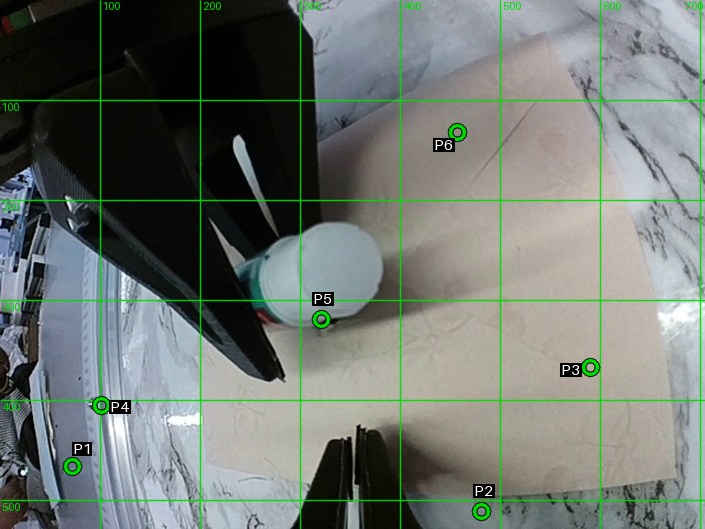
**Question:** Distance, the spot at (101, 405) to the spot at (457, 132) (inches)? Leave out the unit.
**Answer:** 12

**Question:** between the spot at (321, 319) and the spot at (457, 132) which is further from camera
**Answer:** spot at (457, 132)

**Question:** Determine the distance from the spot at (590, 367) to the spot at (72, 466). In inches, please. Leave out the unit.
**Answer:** 20

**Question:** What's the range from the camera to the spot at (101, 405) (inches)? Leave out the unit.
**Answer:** 10

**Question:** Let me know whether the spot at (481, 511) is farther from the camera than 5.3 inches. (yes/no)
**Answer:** no

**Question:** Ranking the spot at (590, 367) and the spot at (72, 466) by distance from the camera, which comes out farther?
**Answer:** spot at (72, 466)

